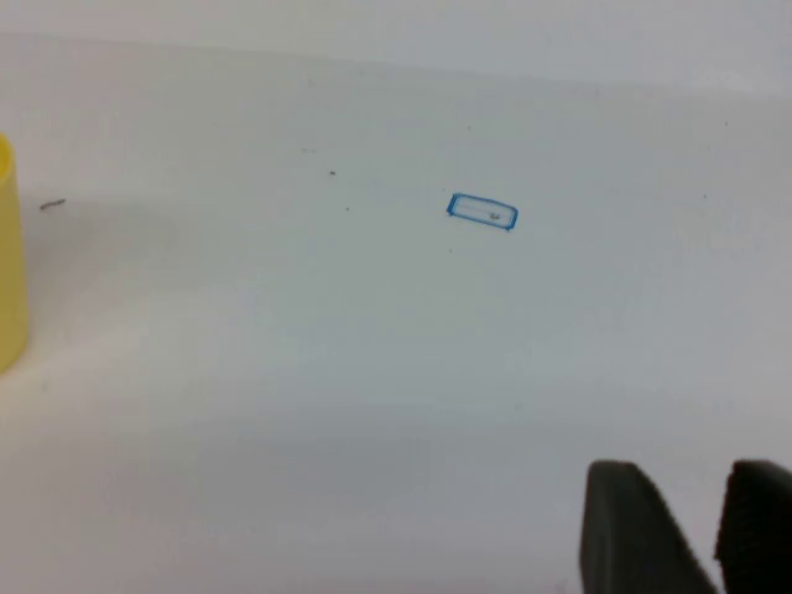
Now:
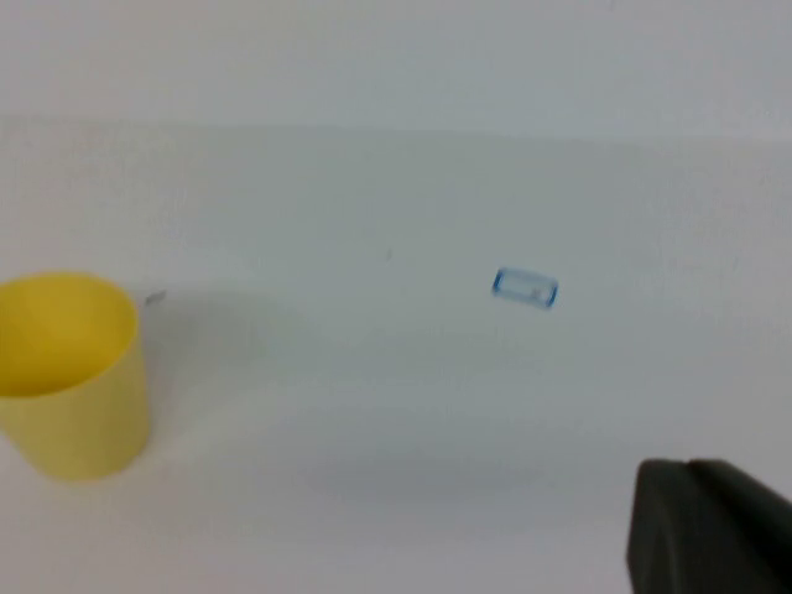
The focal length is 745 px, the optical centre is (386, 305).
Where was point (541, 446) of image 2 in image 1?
[502, 363]
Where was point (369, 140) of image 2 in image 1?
[310, 74]
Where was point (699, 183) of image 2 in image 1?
[661, 130]
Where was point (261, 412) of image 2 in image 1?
[172, 322]
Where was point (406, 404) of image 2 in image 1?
[347, 318]
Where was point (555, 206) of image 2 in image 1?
[511, 141]
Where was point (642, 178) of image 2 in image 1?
[602, 122]
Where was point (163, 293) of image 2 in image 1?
[62, 202]
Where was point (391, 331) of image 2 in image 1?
[331, 248]
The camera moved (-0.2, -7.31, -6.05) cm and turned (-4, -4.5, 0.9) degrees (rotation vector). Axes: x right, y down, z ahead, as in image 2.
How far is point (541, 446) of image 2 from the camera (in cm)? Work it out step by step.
Same point in image 1: (502, 363)
Lens distortion: small
Without the rotation = (502, 363) rotated by (4, 4.5, -0.9) degrees = (563, 309)
Parallax in y = 309 - 446 = -137 px
Pixels from centre = 309 - 305 = 4 px
Depth = (focal length * move down - pixels from centre * move ahead) / parallax = (745 * (-7.31) - 4 * (-6.05)) / (-137) = (-5445.95 - (-24.2)) / (-137) = -5421.75 / (-137) = 39.6 cm
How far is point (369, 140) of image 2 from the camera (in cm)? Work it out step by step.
Same point in image 1: (310, 74)
Lens distortion: small
Without the rotation = (310, 74) rotated by (4, 4.5, -0.9) degrees = (364, 18)
Parallax in y = 18 - 140 = -122 px
Pixels from centre = 18 - 305 = -287 px
Depth = (focal length * move down - pixels from centre * move ahead) / parallax = (745 * (-7.31) - (-287) * (-6.05)) / (-122) = (-5445.95 - 1736.35) / (-122) = -7182.3 / (-122) = 58.9 cm
